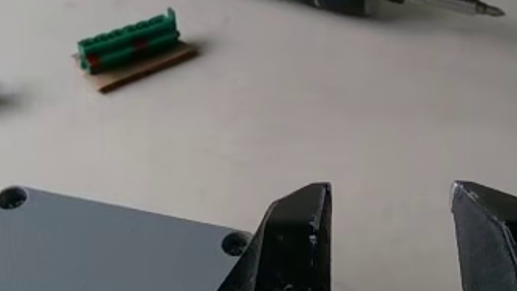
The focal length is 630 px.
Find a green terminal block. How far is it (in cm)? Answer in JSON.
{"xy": [149, 37], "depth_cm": 29.3}
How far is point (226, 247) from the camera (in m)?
0.163
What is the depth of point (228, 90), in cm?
28.9
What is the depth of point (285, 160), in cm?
26.0
